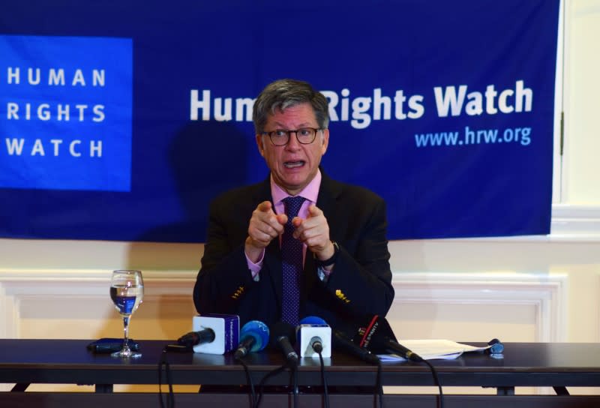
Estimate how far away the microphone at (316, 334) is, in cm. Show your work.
Edge pixels: (313, 316), (313, 358)
Real size across the view ≈ 9.5 cm
Size in the image = 358 - 316 = 42 px
Focal length ≈ 2760 px
Depth = focal length * real size / size in the image = 2760 * 9.5 / 42 = 624.3 cm
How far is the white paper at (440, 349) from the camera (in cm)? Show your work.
Edge pixels: (377, 355), (485, 349)
Real size across the view ≈ 24.9 cm
Size in the image = sqrt((485 - 377)^2 + (355 - 349)^2) = 108 px
Depth = focal length * real size / size in the image = 2760 * 24.9 / 108 = 636.3 cm
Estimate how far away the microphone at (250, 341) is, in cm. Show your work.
Edge pixels: (253, 320), (253, 353)
Real size across the view ≈ 7.5 cm
Size in the image = 353 - 320 = 33 px
Depth = focal length * real size / size in the image = 2760 * 7.5 / 33 = 627.3 cm
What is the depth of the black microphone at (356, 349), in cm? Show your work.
Edge pixels: (332, 332), (379, 363)
Real size across the view ≈ 13.0 cm
Size in the image = sqrt((379 - 332)^2 + (363 - 332)^2) = 56 px
Depth = focal length * real size / size in the image = 2760 * 13.0 / 56 = 640.7 cm
